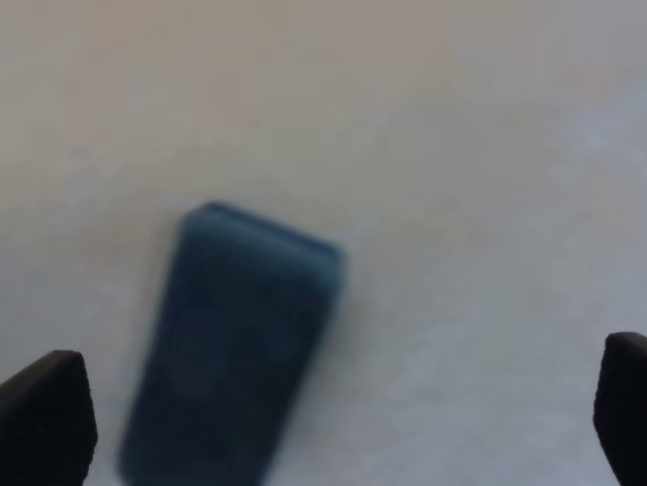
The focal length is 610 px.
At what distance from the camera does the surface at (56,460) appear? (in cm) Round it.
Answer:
11 centimetres
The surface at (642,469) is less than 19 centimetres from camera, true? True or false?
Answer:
true
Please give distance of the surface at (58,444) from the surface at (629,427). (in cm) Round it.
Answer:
10 centimetres
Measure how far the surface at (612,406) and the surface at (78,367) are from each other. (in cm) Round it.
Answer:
10 centimetres
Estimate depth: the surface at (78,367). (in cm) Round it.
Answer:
12 centimetres
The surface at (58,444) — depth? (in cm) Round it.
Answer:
11 centimetres
